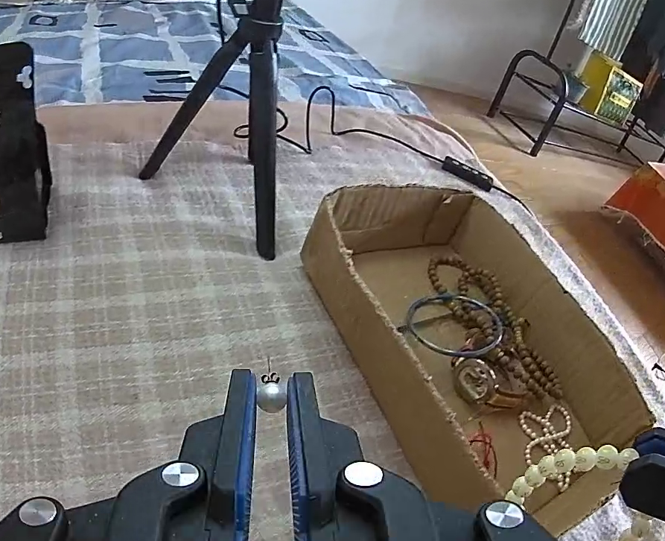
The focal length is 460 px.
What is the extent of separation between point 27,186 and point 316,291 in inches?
8.56

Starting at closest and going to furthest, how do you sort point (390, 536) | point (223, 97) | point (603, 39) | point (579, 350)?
point (390, 536)
point (579, 350)
point (223, 97)
point (603, 39)

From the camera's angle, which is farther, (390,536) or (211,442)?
(211,442)

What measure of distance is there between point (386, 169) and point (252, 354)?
30.1 centimetres

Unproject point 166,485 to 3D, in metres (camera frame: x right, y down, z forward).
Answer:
(-0.029, 0.039, 0.072)

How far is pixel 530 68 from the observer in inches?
74.27

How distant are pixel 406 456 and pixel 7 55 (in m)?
0.338

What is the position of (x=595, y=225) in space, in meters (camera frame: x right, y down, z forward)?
(0.977, -0.160, 1.492)

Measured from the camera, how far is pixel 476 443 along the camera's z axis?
0.273 meters

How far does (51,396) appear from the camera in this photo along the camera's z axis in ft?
0.693

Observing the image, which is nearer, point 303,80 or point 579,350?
point 579,350

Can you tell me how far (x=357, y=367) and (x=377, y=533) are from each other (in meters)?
0.230

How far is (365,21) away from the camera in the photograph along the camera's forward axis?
5.409ft

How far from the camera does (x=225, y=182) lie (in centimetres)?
40.4

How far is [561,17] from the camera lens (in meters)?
1.934

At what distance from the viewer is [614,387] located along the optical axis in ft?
0.958

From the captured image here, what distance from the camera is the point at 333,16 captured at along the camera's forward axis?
158.8 centimetres

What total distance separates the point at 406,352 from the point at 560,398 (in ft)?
0.552

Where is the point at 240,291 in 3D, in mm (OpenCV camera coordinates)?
(-64, 15, 313)

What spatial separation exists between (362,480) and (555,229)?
1.453 meters

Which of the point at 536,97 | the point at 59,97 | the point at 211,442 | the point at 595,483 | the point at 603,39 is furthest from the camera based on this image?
the point at 536,97

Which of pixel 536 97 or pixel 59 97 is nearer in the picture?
pixel 59 97

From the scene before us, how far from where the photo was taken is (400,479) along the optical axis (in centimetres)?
7.9
